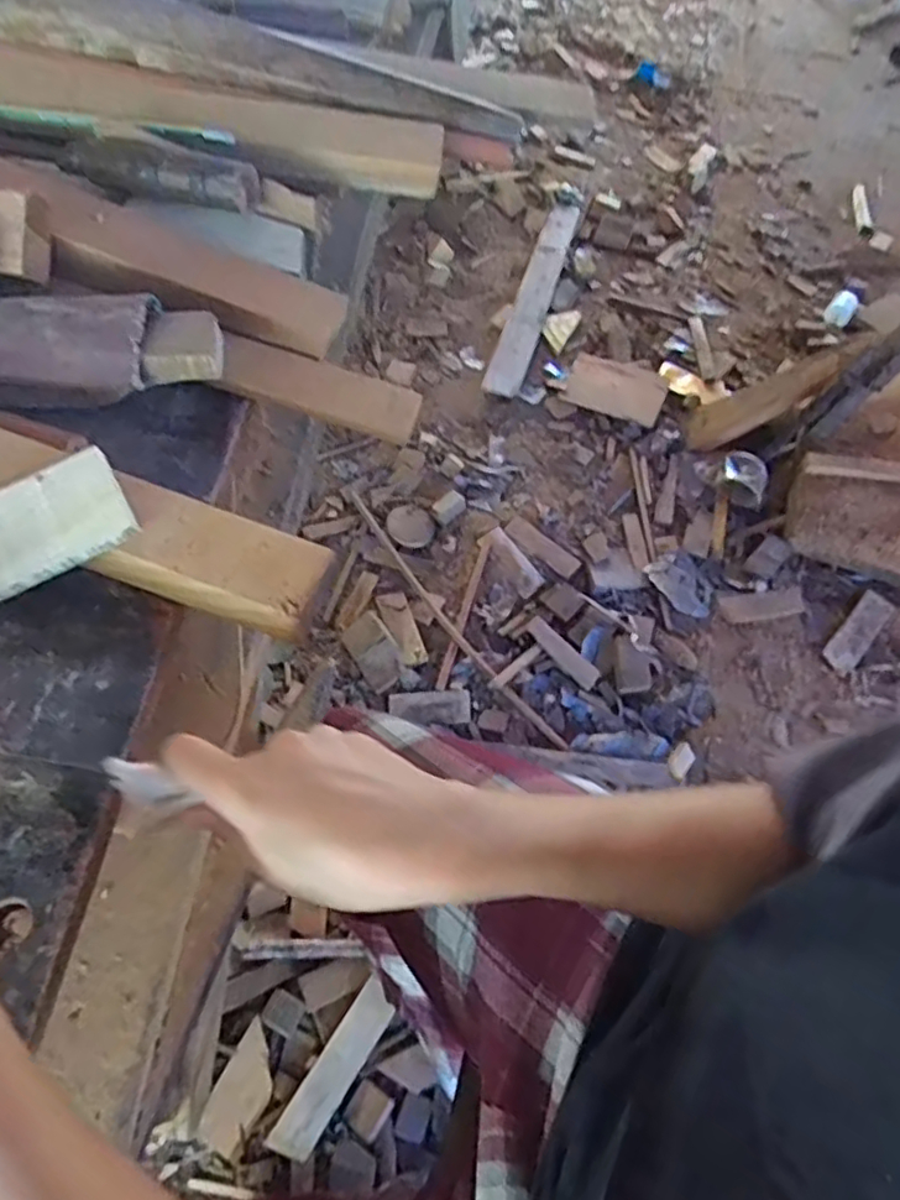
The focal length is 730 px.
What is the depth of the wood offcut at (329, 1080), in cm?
89.3
